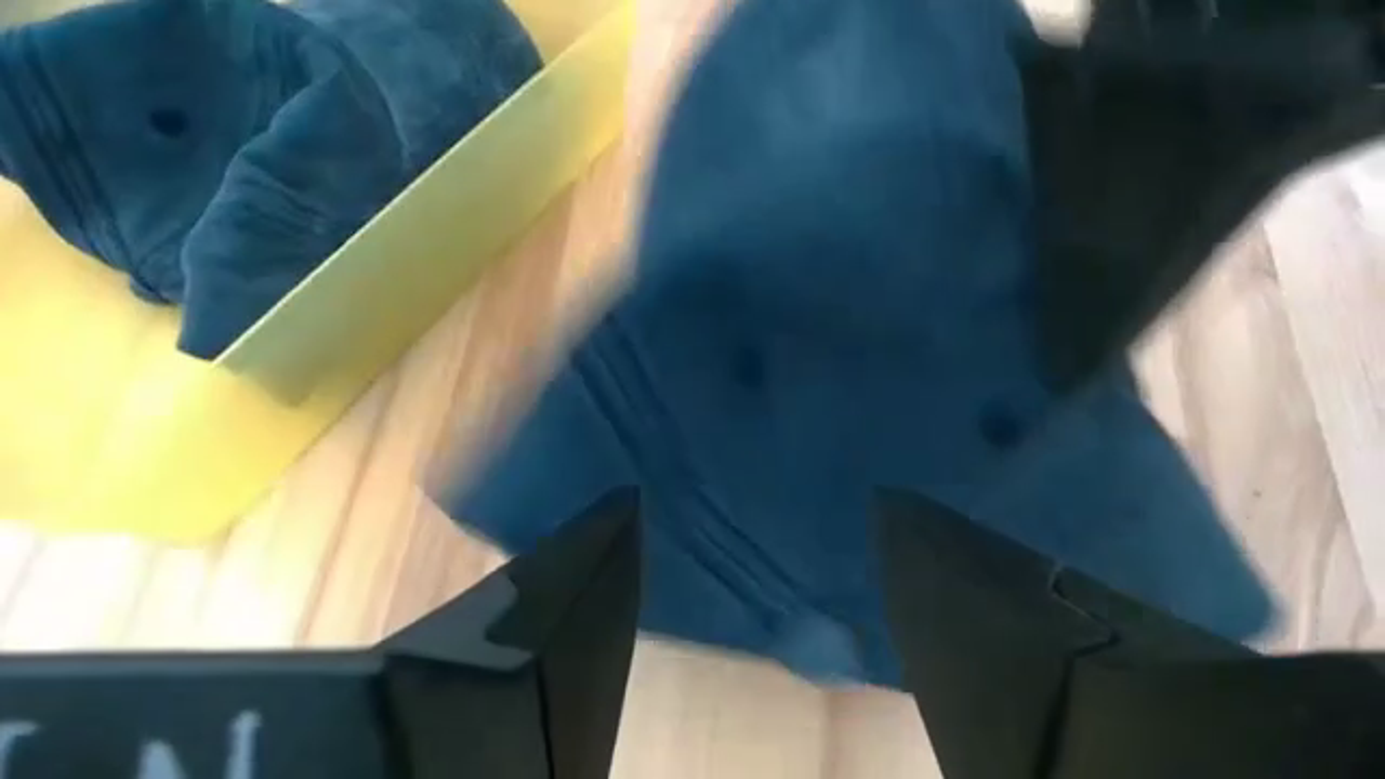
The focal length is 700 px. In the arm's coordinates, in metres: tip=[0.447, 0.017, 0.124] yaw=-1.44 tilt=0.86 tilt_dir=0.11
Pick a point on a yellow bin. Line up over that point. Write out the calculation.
Yellow bin: pixel (94, 436)
Spot straight below the gripper: (734, 611)
Gap right in the picture ≈ -0.217 m
Gap up in the picture ≈ 0.068 m
Picture right, in the arm's axes = (cos(yaw), sin(yaw)) = (cos(-1.44), sin(-1.44)) = (0.130, -0.991)
Picture up, in the arm's axes = (-sin(yaw), cos(yaw)) = (0.991, 0.130)
Move = gap right · picture right + gap up · picture up = -0.217 · (0.130, -0.991) + 0.068 · (0.991, 0.130) = (0.039, 0.224) m
Goal = tip + move = (0.447, 0.017) + (0.039, 0.224) = (0.486, 0.241) m
Distance to move = √(0.039² + 0.224²) = 0.227 m
Lined up before moving (within 0.02 m)? 0.227 ≥ 0.02, so no
